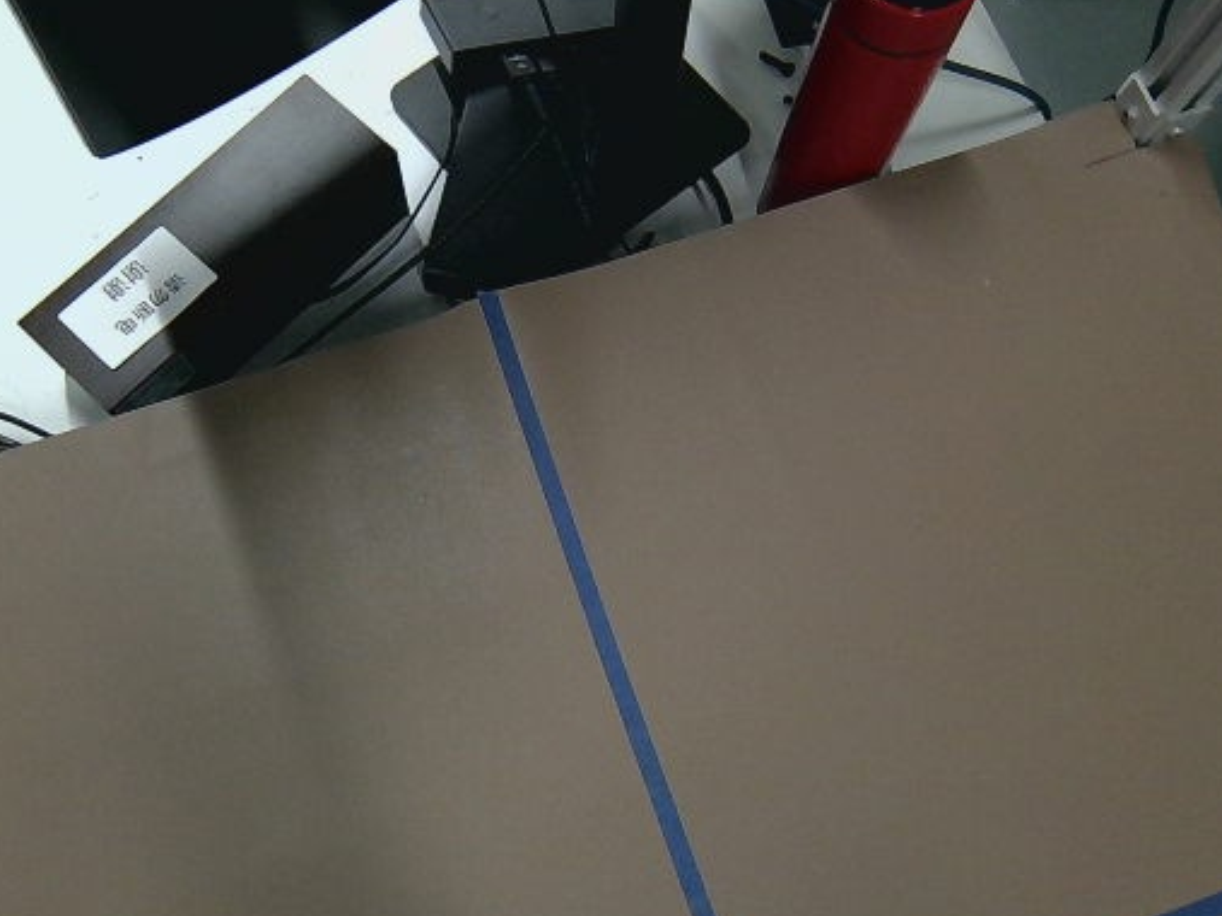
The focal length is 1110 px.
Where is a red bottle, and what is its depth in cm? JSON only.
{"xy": [900, 3], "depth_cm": 50.0}
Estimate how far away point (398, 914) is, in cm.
51.4
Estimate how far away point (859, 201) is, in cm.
60.6
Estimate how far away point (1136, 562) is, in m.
0.55
